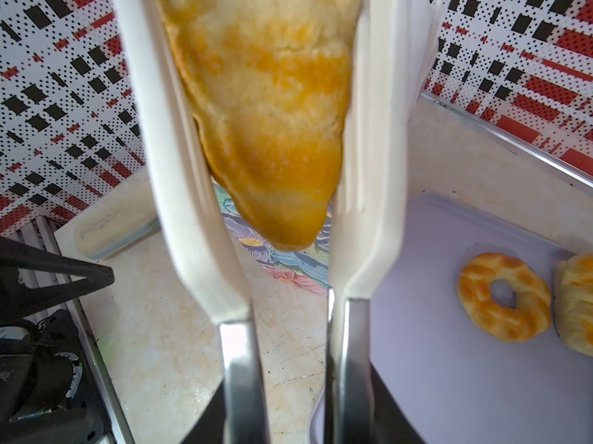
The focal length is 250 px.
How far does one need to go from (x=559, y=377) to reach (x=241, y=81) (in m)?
0.45

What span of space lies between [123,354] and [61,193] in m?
0.35

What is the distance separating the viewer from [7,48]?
1.138ft

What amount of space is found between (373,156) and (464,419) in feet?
1.21

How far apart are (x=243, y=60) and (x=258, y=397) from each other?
79 mm

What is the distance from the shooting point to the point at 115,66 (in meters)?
0.44

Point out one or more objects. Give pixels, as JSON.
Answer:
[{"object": "ring-shaped bread", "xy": [503, 296]}]

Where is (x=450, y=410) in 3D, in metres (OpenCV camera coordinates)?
(0.181, 0.208, 0.297)

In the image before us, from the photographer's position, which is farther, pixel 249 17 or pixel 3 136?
pixel 3 136

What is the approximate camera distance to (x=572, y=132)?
408 millimetres

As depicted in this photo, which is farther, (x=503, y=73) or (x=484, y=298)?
(x=503, y=73)

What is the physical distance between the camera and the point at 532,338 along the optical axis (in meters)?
0.32

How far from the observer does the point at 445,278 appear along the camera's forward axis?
35.7 centimetres

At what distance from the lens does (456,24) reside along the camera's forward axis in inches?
16.86

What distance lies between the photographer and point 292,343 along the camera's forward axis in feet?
1.15

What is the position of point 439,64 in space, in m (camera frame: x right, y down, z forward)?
(0.286, -0.296, 0.494)

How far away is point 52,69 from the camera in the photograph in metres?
0.39

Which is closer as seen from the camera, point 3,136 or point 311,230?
point 311,230
